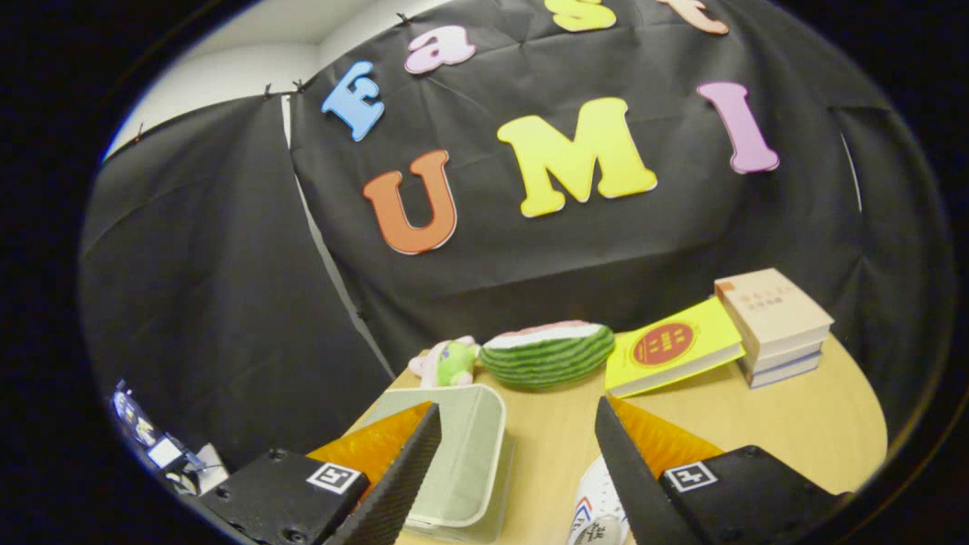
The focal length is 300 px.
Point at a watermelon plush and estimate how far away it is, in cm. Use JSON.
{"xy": [546, 351], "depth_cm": 57.7}
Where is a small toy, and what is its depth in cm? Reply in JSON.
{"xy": [445, 361], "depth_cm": 66.7}
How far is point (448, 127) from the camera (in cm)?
76.8
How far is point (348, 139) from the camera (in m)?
0.869
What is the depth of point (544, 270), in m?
0.842
